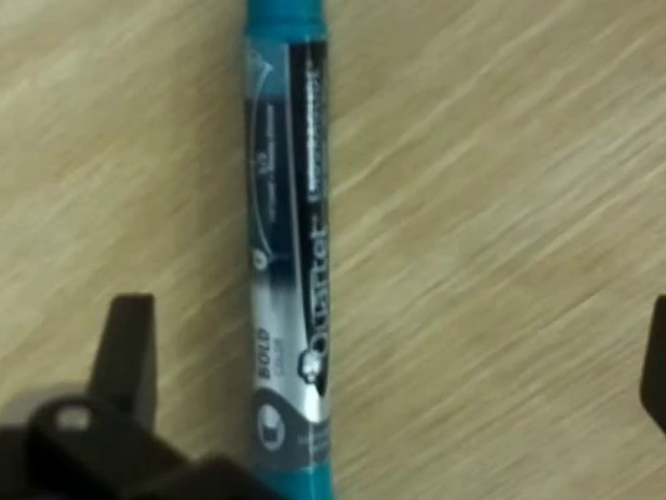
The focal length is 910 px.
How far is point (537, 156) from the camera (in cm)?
18.0
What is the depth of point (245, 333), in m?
0.19
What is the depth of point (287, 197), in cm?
16.1
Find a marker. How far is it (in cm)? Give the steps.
Position in the image: (283, 96)
Edge pixels: (250, 251), (327, 249)
Span in the image = √((327 - 250)² + (251 - 249)²) = 77 px
Physical span ≈ 1.4 cm
Distance = focal length × physical span / span in the image = 910 × 1.4 / 77 = 16.5 cm
